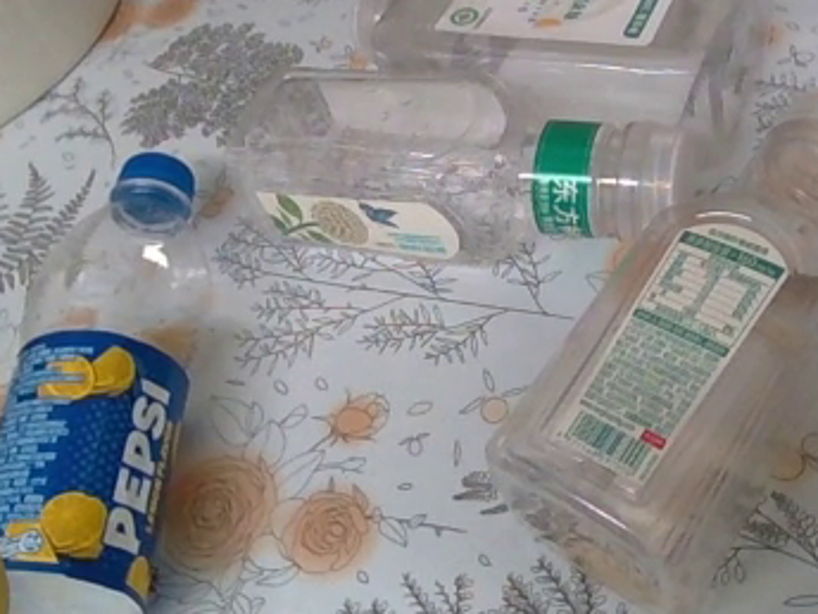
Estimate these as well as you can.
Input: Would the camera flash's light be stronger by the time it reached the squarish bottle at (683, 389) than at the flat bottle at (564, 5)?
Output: yes
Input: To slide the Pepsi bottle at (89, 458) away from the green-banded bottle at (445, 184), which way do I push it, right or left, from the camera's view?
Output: left
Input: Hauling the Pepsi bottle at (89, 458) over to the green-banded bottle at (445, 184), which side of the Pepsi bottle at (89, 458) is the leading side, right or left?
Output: right
